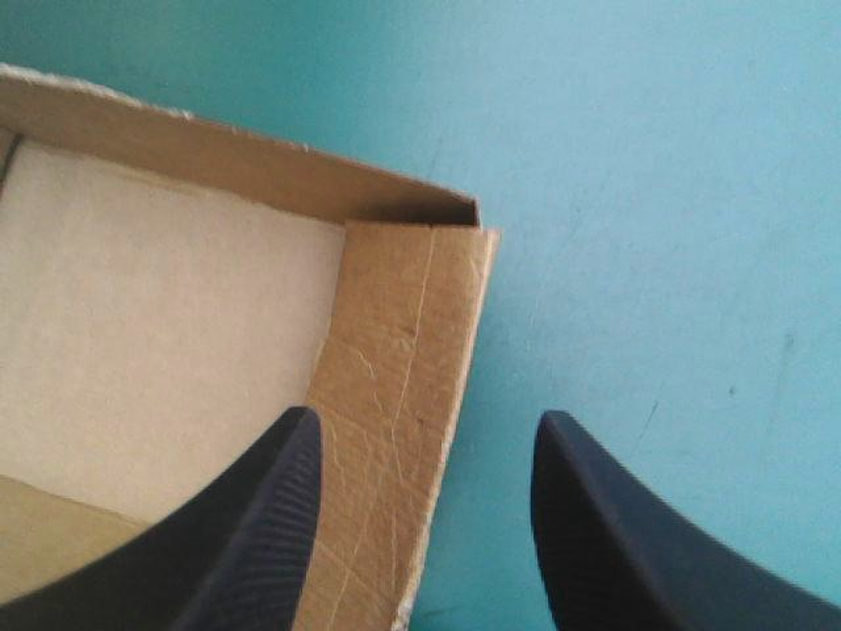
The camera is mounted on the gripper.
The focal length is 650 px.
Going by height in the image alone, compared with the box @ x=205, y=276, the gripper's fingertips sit lower.
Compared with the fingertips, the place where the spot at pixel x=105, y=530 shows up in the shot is lower.
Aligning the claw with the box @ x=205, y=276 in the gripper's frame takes 0.11 meters left and 0.04 meters down.
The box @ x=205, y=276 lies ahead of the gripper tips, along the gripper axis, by 0.21 meters.
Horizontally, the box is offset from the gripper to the left.
